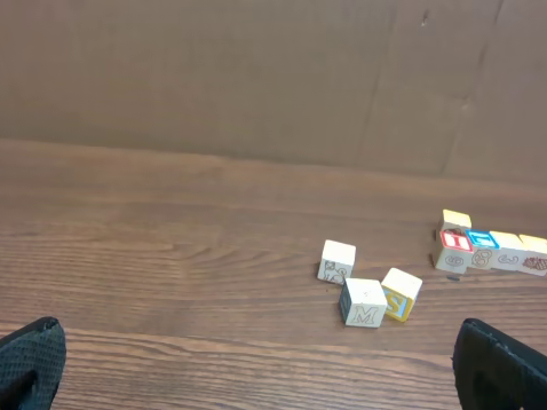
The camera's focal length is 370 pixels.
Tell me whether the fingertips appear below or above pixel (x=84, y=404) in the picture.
Above.
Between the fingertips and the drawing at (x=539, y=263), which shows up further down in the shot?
The fingertips.
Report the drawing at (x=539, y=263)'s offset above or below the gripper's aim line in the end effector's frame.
Down 6.2 in.
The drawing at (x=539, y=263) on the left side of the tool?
Nope.
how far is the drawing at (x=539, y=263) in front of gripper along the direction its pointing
10.3 in.
